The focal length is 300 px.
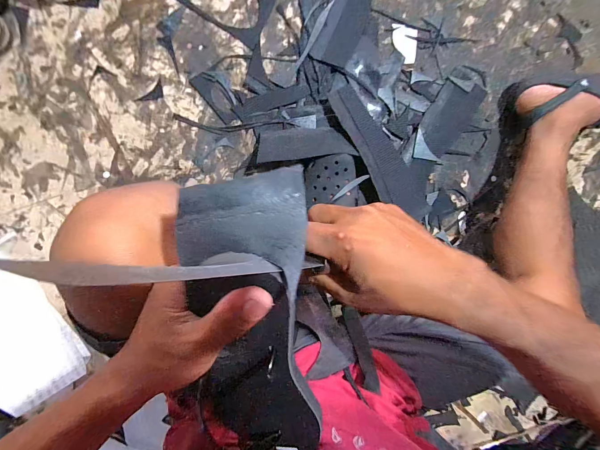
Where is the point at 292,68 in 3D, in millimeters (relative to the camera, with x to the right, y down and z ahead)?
(-13, -294, 557)

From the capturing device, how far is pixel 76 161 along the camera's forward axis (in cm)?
55.3

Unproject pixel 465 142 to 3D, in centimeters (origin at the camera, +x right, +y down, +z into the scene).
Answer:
(33.8, -16.9, 60.3)

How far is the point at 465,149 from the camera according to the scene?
1.976 ft

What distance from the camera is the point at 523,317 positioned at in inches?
8.29

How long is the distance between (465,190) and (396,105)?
22.5 cm

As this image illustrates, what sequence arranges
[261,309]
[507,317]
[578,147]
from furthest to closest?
[578,147] > [507,317] > [261,309]

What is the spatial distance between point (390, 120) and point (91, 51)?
569 millimetres

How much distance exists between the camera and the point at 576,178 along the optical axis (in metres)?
0.62

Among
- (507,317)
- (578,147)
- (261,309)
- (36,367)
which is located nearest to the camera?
(261,309)

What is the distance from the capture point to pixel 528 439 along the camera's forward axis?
2.054ft

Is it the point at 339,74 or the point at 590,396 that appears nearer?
the point at 590,396

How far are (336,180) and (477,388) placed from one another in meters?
0.55

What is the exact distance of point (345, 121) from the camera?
55.9 cm

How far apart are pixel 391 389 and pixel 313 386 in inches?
4.76

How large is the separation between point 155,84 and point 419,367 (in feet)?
2.62

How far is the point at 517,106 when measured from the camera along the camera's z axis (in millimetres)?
568

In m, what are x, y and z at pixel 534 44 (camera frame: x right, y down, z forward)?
(0.467, -0.361, 0.591)

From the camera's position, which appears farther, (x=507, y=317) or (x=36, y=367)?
(x=36, y=367)

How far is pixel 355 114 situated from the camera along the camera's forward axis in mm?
563

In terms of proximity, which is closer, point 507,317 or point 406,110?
point 507,317

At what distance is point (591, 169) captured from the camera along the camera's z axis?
1.999 ft

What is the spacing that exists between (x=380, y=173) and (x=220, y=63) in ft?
1.21
